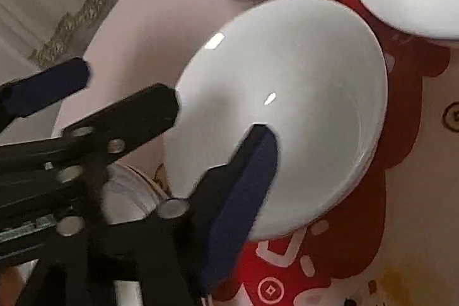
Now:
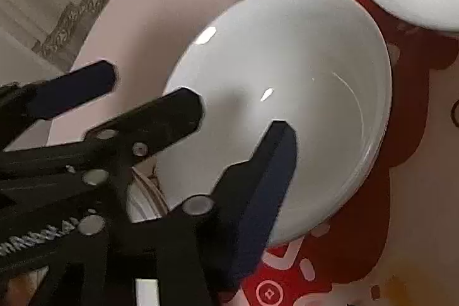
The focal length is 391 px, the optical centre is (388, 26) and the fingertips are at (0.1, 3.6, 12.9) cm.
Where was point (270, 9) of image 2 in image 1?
[272, 20]
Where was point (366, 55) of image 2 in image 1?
[364, 63]
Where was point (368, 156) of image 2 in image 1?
[364, 157]
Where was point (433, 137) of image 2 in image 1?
[426, 140]
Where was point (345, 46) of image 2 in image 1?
[343, 54]
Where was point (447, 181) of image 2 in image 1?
[440, 180]
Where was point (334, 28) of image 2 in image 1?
[333, 38]
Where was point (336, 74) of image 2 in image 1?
[334, 80]
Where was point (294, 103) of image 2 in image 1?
[294, 108]
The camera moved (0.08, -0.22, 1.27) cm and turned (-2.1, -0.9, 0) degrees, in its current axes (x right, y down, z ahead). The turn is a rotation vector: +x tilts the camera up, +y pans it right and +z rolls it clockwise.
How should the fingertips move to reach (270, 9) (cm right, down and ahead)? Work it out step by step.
Same point in image 1: (272, 20)
Lens distortion: small
With the camera's turn undone = (272, 20) rotated by (2.1, 0.9, 0) degrees = (279, 6)
Parallax in x = 279 - 270 = 9 px, too small to triangulate
Depth by eye ~ 17.4 cm
Right of the camera ~ -5.4 cm
Down from the camera ~ -0.8 cm
Offset = (right, down, depth) - fingertips = (-5.4, -0.8, 17.4) - (0.1, 3.6, 12.9) = (-5.5, -4.4, 4.5) cm
Between the fingers? no
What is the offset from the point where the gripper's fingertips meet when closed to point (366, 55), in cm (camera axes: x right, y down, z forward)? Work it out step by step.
Same point in image 1: (364, 63)
Lens distortion: small
With the camera's turn undone = (364, 63) rotated by (2.1, 0.9, 0) degrees = (370, 49)
Parallax in y = 49 - 55 = -6 px, too small to triangulate
Depth by eye ~ 14.9 cm
Right of the camera = (x - centre x) * depth / focal length = (366 - 388) * 14.9 / 391 = -0.8 cm
Down from the camera = (y - centre y) * depth / focal length = (55 - 26) * 14.9 / 391 = 1.1 cm
Offset = (right, down, depth) - fingertips = (-0.8, 1.1, 14.9) - (0.1, 3.6, 12.9) = (-0.9, -2.5, 2.0) cm
Between the fingers? no
